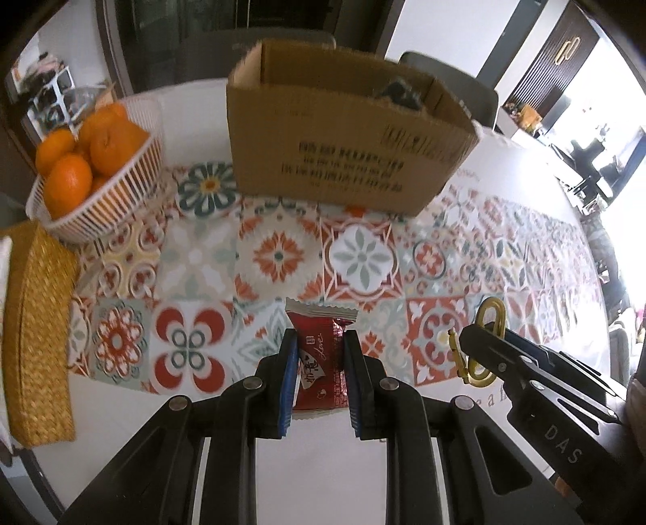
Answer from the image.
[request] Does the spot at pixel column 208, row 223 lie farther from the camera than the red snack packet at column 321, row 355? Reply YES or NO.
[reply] YES
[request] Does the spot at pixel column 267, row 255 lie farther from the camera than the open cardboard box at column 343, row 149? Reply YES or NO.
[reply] YES
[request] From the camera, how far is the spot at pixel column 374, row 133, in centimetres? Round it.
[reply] 19 cm
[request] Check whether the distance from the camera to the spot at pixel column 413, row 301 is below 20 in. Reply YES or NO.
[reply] YES
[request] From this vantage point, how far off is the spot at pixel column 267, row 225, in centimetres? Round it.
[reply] 27 cm
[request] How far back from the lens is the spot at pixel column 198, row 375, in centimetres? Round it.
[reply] 20 cm
